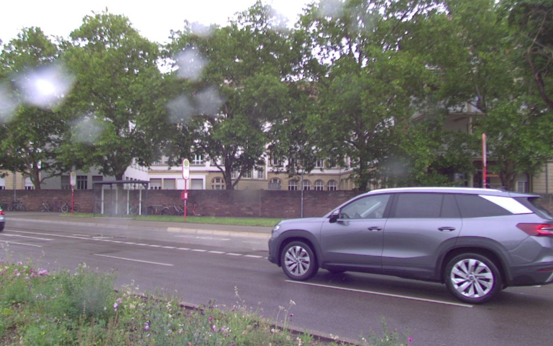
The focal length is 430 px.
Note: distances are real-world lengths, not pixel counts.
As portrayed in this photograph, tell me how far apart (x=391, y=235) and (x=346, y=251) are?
0.81 m

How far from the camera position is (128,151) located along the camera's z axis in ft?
129

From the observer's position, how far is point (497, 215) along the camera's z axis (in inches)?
248

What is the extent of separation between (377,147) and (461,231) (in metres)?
30.0

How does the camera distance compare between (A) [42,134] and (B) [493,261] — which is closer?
(B) [493,261]

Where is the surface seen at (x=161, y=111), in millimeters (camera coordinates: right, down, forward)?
(-8249, -4280, 29836)

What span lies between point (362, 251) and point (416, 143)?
2678cm

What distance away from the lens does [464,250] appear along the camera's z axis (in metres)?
6.37

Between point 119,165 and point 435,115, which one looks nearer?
point 119,165

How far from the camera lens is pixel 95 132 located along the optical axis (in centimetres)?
3067

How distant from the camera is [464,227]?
21.3 feet

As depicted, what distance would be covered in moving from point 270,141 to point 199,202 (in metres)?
9.53

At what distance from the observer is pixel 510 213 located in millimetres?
6349

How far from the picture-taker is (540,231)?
6022 millimetres

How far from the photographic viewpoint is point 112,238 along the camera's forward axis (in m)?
17.7

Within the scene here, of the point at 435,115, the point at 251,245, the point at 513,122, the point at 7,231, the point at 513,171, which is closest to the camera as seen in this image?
the point at 251,245

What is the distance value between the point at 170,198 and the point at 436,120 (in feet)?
82.4

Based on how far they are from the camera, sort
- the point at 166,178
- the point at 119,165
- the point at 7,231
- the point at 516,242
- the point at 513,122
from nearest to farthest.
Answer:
the point at 516,242
the point at 7,231
the point at 513,122
the point at 119,165
the point at 166,178

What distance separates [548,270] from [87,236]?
1697 cm

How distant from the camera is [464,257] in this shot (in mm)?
6383

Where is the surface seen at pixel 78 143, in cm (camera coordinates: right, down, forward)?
(-1497, -220, 3102)

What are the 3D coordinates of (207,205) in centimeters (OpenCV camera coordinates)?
(-605, 270, 3667)
